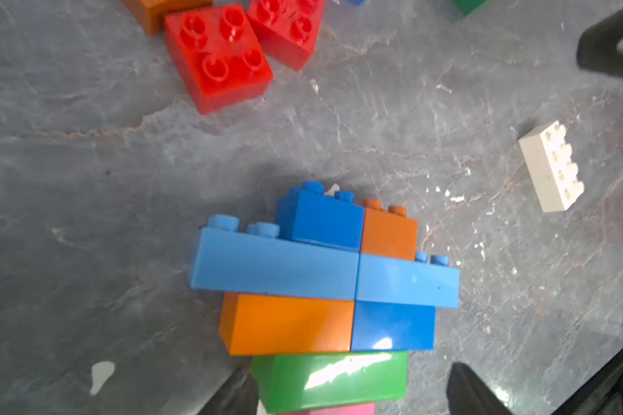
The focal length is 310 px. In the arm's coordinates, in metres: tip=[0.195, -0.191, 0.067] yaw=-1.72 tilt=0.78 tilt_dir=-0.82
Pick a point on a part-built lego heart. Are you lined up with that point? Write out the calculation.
Part-built lego heart: pixel (323, 289)
Going straight down, the gripper lands at: (311, 347)
Gap right in the image ~ 0.005 m
Gap up in the image ~ 0.020 m
Image right, in the arm's axes = (cos(yaw), sin(yaw)) = (cos(-1.72), sin(-1.72)) = (-0.149, -0.989)
Image up, in the arm's axes = (-sin(yaw), cos(yaw)) = (0.989, -0.149)
Move = gap right * image right + gap up * image up = 0.005 * (-0.149, -0.989) + 0.020 * (0.989, -0.149) = (0.019, -0.008) m
New position = tip + move = (0.195, -0.191) + (0.019, -0.008) = (0.214, -0.199) m
Distance to move = sqrt(0.019**2 + (-0.008)**2) = 0.021 m
Lined up (within 0.02 m)? 0.021 >= 0.02, so no
